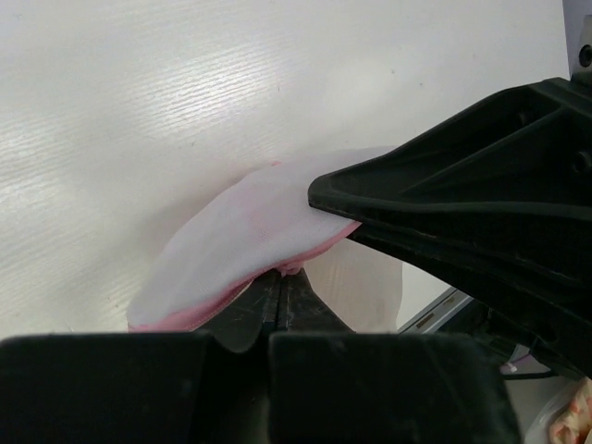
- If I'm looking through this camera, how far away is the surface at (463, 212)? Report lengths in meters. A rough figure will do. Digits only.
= 0.09
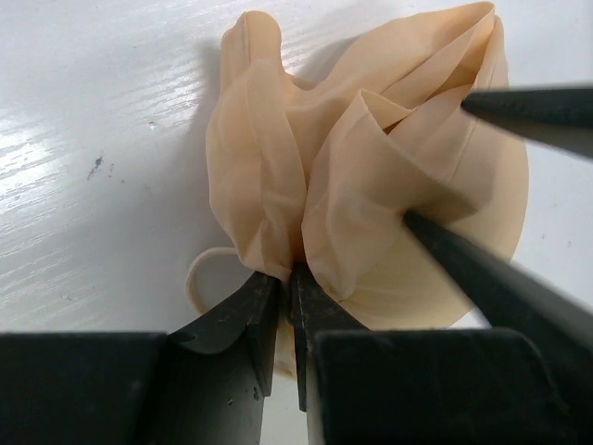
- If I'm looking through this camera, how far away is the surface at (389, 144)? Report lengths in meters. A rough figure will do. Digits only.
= 0.10
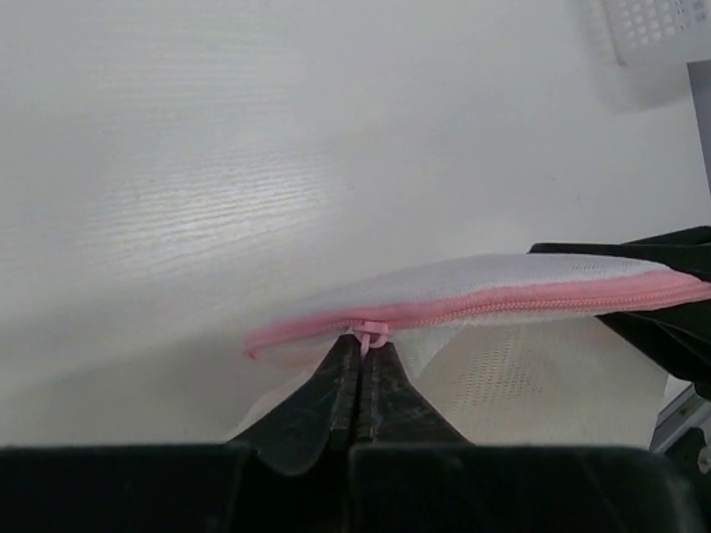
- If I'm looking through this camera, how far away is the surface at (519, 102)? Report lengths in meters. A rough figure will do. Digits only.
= 0.43
